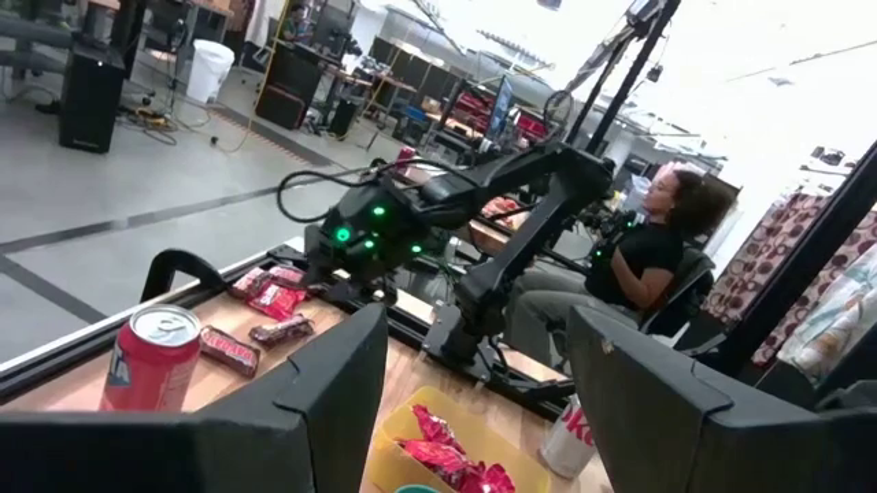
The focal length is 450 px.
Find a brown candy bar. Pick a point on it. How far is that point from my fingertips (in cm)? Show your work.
Where the fingertips would meet: at (482, 327), depth: about 11.0 cm
Brown candy bar: at (269, 334), depth: about 60.7 cm
Ahead = object depth - fingertip depth = 60.7 - 11.0 = 49.7 cm
Right of the fingertips: about -24.6 cm
Down from the fingertips: about 9.7 cm
Total distance = sqrt(ahead^2 + right^2 + down^2) = sqrt(49.7^2 + (-24.6)^2 + 9.7^2) = 56.3 cm
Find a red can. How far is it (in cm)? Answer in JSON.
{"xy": [156, 349], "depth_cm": 36.4}
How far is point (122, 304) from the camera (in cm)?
178.0
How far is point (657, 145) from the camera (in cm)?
488.8
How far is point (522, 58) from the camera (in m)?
5.020
